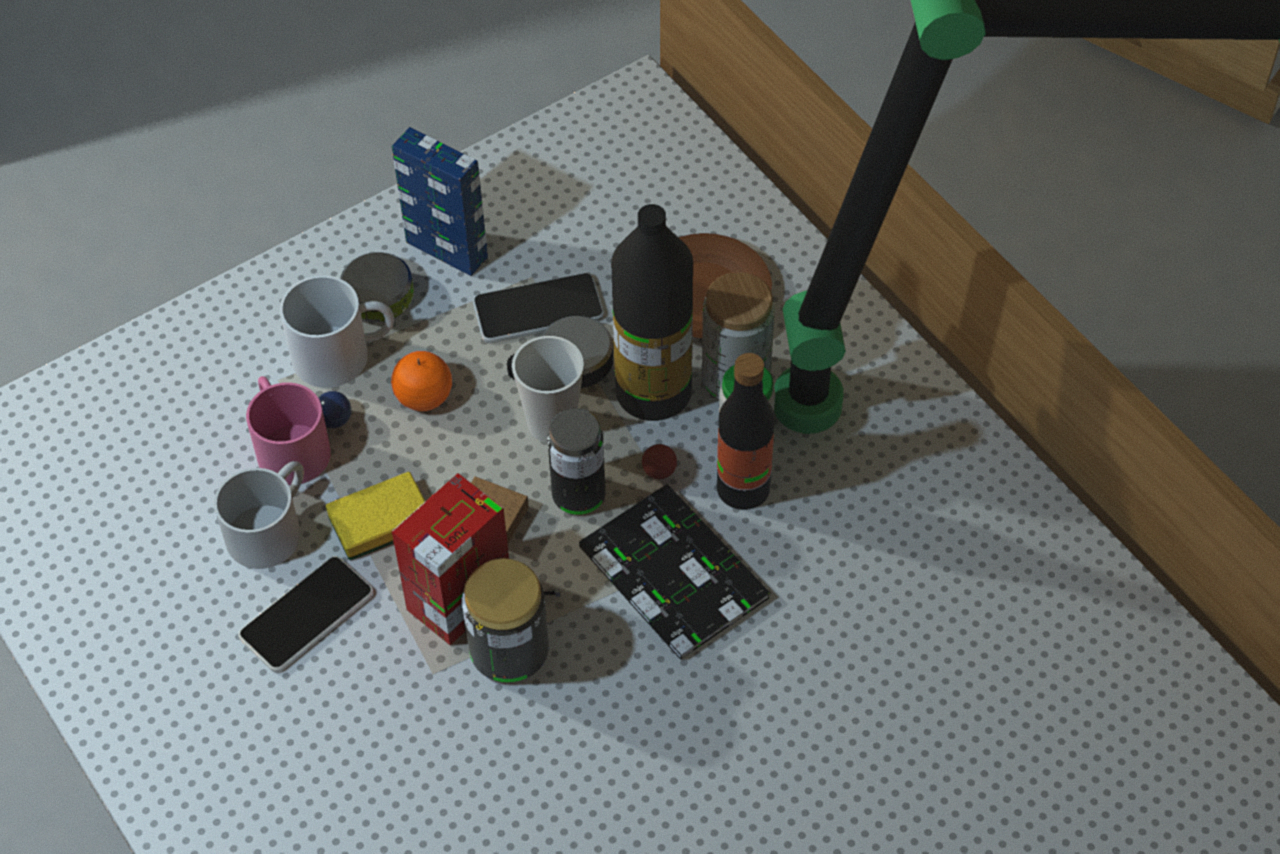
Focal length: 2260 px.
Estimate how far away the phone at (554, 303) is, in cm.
270.1
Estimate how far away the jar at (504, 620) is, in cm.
231.7
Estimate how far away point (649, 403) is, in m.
2.55
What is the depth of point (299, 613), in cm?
242.8
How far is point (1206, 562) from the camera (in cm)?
239.6
